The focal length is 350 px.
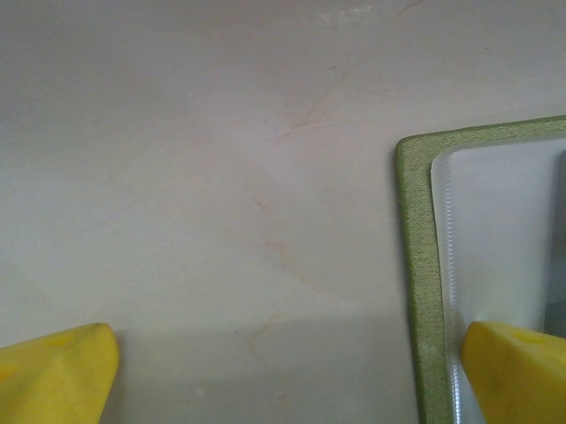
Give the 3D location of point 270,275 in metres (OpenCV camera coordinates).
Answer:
(-0.004, 0.018, 0.098)

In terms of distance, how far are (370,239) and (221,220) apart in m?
0.042

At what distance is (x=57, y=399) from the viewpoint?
2.86 inches

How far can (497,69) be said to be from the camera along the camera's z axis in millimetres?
95

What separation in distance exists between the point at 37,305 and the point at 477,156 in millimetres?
132

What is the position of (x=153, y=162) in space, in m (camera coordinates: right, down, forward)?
(-0.037, -0.014, 0.098)

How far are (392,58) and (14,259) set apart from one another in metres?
0.122

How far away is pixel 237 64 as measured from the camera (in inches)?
3.81

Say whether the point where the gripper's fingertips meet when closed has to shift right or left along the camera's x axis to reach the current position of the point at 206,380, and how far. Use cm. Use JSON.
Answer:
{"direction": "left", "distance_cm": 2.4}

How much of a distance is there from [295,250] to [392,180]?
1.30 inches

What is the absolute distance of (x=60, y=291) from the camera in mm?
100

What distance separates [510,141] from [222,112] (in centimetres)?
8.0

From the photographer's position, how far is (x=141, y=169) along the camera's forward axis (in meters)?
0.098

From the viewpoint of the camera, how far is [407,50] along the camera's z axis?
0.313 feet

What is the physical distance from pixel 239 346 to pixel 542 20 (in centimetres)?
12.3

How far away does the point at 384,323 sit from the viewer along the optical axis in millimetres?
97

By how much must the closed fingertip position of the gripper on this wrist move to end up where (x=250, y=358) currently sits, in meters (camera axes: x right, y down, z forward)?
(-0.011, 0.007, 0.005)

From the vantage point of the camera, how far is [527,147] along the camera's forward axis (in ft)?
0.312

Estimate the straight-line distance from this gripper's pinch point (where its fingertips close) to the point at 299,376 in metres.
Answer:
0.014

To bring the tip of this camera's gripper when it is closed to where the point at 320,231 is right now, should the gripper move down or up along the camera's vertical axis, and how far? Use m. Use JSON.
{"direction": "up", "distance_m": 0.029}

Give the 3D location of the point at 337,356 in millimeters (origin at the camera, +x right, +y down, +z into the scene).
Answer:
(15, 41, 98)

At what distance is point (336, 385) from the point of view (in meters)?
0.098
